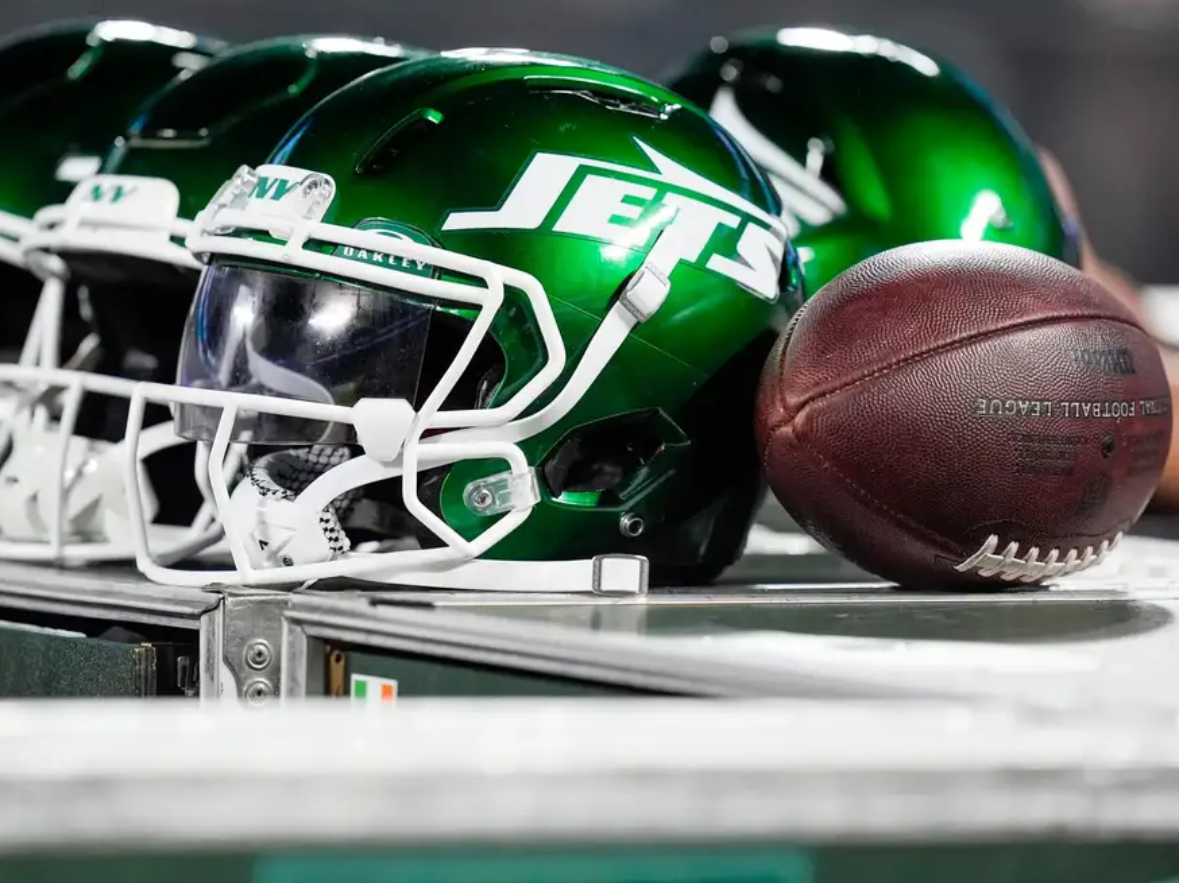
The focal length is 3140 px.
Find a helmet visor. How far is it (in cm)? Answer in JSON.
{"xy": [297, 349], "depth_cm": 154.0}
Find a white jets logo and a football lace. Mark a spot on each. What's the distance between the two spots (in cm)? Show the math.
White jets logo: at (642, 216), depth ≈ 158.8 cm
Football lace: at (1031, 561), depth ≈ 154.3 cm
Offset across the image ≈ 25.7 cm
Depth offset = 158.8 - 154.3 = 4.5 cm
Straight-line distance = √(offset across the image² + depth offset²) = √(25.7² + 4.5²) = 26.1 cm
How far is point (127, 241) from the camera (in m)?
1.705
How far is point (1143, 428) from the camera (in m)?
1.550
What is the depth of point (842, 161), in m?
1.842
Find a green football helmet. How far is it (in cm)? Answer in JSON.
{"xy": [482, 335], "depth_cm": 151.8}
